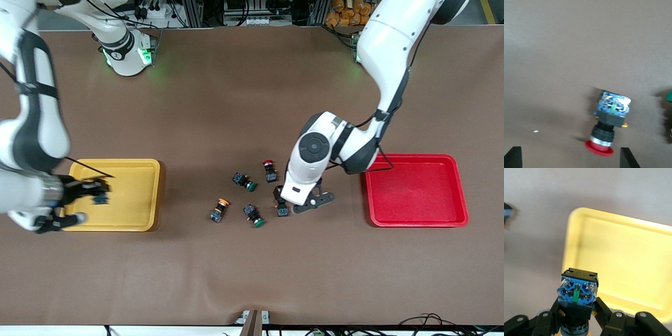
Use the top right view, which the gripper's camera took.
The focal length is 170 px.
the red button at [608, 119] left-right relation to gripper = right
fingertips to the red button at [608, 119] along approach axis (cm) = 3.9
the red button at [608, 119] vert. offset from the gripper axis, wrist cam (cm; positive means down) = -2.9
